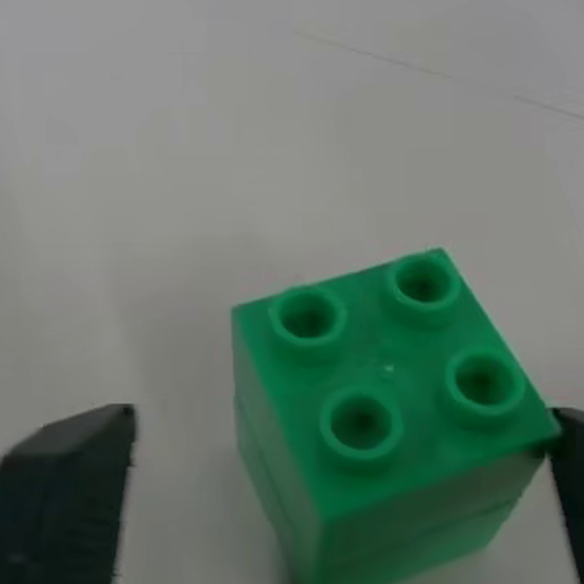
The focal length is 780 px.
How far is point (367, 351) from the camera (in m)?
0.096
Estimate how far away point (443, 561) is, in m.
0.112
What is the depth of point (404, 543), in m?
0.101
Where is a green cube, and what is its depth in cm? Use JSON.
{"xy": [396, 432], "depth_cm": 8.7}
